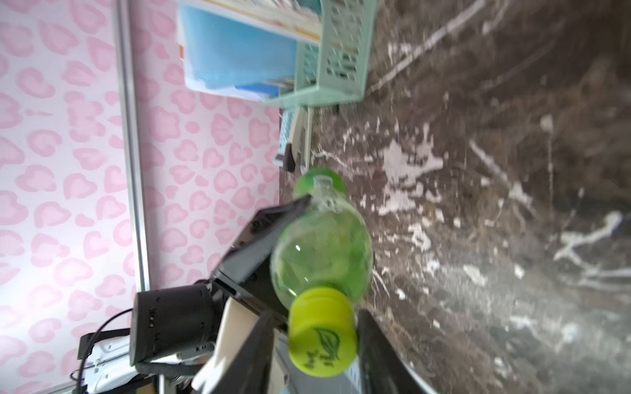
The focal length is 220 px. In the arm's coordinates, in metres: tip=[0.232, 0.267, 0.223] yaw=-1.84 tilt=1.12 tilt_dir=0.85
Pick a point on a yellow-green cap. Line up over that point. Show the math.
Yellow-green cap: at (321, 333)
Going straight down, the gripper lands at: (314, 323)
Error right in the image ≈ 0.009 m
Error up in the image ≈ 0.002 m
Image right, in the arm's axes = (cos(yaw), sin(yaw)) = (cos(-1.84), sin(-1.84)) = (-0.266, -0.964)
Image up, in the arm's axes = (-sin(yaw), cos(yaw)) = (0.964, -0.266)
Move = error right × image right + error up × image up = 0.009 × (-0.266, -0.964) + 0.002 × (0.964, -0.266) = (0.000, -0.009) m
Target = tip + move = (0.232, 0.267) + (0.000, -0.009) = (0.232, 0.258) m
Distance to move = √(0.000² + (-0.009)²) = 0.009 m
Already lined up (within 0.02 m)? 0.009 < 0.02, so yes
